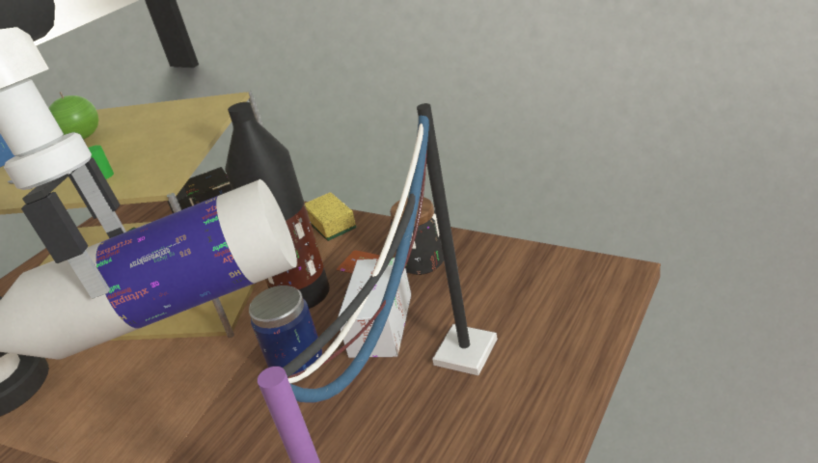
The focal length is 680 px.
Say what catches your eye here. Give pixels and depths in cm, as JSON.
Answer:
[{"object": "jar", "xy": [283, 326], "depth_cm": 85.0}]

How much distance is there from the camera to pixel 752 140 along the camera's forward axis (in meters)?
2.38

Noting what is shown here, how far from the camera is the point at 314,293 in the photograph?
3.303 ft

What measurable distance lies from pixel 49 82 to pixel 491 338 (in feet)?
14.44

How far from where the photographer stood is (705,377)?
5.166 ft

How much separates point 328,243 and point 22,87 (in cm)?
63.3

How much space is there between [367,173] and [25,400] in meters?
1.82

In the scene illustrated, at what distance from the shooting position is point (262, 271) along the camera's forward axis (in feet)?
2.02

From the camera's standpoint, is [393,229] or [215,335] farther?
[215,335]

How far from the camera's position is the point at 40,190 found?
0.54 m

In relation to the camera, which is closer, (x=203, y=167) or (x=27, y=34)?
(x=27, y=34)

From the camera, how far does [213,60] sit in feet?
13.73

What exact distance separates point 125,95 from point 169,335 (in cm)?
330.5

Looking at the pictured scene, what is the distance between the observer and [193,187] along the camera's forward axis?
1.12m

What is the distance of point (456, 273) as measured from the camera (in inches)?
31.65

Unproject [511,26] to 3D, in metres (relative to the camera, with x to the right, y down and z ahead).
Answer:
(0.565, -1.128, 3.767)

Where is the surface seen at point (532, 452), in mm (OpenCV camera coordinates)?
(134, 240, 742)

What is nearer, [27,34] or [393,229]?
[27,34]
